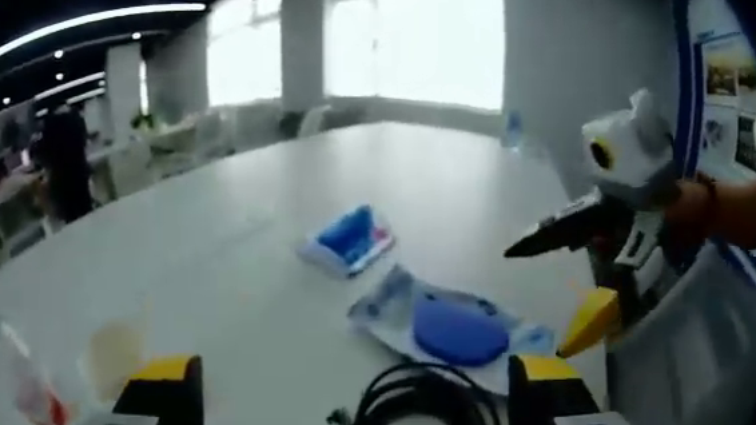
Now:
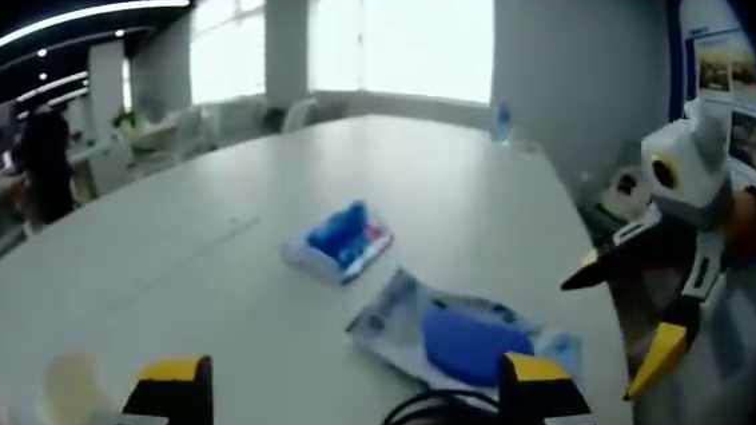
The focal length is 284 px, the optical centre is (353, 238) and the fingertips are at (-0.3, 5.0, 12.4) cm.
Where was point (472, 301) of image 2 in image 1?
[459, 295]
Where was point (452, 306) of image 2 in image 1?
[441, 299]
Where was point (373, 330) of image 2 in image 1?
[369, 315]
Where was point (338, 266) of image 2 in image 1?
[344, 263]
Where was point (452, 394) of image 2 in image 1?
[427, 367]
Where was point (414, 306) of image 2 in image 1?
[408, 298]
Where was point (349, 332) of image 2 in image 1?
[349, 316]
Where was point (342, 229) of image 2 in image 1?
[350, 230]
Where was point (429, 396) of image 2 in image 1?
[407, 367]
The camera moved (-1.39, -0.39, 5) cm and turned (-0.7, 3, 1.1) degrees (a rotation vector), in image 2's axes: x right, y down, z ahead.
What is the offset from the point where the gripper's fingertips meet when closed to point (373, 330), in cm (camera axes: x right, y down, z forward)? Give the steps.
Match in image 1: (369, 315)
Lens distortion: small
Without the rotation = (369, 315) rotated by (0.7, -3, -1.1) degrees = (356, 311)
Parallax in y = 311 − 330 = -19 px
Pixels from centre = 311 − 238 = 73 px
Depth = (focal length × move down − pixels from centre × move ahead) / parallax = (284 × (-0.39) − 73 × 5) / (-19) = (-110.76 − 365) / (-19) = -475.76 / (-19) = 25.0 cm
Right of the camera ≈ 1.8 cm
Down from the camera ≈ 8.4 cm
Offset = (right, down, depth) − fingertips = (1.8, 8.4, 25.0) − (-0.3, 5.0, 12.4) = (2.1, 3.4, 12.6) cm
If I closed now, would that point be between the fingertips? no
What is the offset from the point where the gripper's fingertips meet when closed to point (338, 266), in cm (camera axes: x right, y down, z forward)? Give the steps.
Match in image 1: (344, 263)
Lens distortion: small
Without the rotation = (344, 263) rotated by (0.7, -3, -1.1) degrees = (330, 260)
Parallax in x = 330 − 338 = -8 px, too small to triangulate
Depth ≈ 31.9 cm
Right of the camera = (x − centre x) × depth / focal length = (338 − 353) × 31.9 / 284 = -1.7 cm
Down from the camera = (y − centre y) × depth / focal length = (266 − 238) × 31.9 / 284 = 3.1 cm
Offset = (right, down, depth) − fingertips = (-1.7, 3.1, 31.9) − (-0.3, 5.0, 12.4) = (-1.4, -1.9, 19.5) cm
If I closed now, would that point be between the fingertips? no
